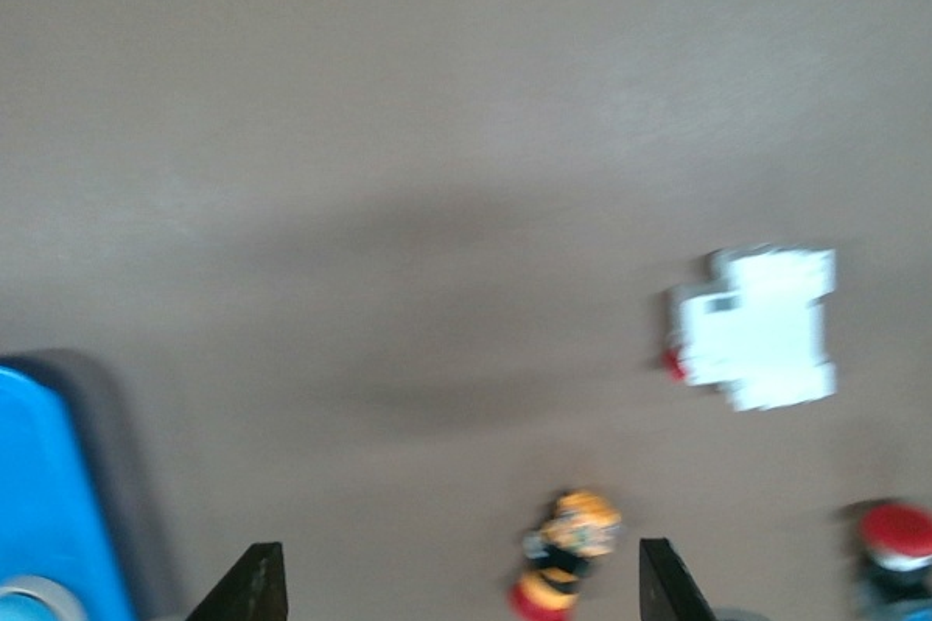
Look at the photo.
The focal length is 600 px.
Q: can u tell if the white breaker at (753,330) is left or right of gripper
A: right
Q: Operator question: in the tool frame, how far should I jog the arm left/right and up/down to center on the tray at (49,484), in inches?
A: left by 10.9 in and down by 2.5 in
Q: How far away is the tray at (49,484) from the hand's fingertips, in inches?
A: 14.0 in
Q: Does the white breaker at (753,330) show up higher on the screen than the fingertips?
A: yes
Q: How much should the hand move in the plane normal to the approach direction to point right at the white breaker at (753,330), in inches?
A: right by 5.3 in and up by 1.8 in
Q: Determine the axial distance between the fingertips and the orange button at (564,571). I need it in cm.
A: 16.7 cm
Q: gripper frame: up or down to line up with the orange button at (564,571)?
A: down
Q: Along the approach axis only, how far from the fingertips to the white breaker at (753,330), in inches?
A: 5.2 in
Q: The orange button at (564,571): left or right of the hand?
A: right
